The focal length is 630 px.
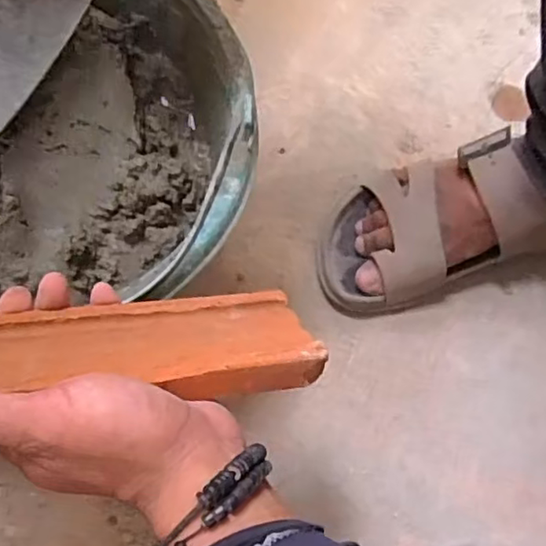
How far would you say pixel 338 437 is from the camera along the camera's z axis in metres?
0.479

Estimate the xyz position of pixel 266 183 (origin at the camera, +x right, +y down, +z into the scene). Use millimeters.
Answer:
(-8, -73, 556)

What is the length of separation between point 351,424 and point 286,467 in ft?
0.202

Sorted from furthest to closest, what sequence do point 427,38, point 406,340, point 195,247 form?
point 427,38, point 406,340, point 195,247

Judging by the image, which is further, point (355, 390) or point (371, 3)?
point (371, 3)

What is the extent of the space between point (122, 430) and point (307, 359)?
9.5 cm

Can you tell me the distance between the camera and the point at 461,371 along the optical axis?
1.670 ft

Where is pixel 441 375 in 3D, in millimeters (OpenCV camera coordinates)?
(132, 84, 507)

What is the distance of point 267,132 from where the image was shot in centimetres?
57.6

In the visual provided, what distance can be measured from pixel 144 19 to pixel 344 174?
216mm

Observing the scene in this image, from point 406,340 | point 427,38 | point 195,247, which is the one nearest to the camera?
point 195,247

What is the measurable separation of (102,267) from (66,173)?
0.226ft

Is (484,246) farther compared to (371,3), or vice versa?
(371,3)

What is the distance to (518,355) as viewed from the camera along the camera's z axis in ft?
1.715

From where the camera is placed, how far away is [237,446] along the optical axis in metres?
0.252

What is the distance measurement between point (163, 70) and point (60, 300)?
211 millimetres

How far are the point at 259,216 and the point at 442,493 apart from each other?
0.266 metres

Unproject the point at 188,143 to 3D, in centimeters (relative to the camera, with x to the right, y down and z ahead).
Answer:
(-5.8, -8.3, 42.7)

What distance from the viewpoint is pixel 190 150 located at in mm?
426

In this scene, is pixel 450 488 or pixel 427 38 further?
pixel 427 38

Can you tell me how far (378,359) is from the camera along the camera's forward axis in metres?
0.507

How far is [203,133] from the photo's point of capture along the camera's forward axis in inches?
16.71

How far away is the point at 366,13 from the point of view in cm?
63.2
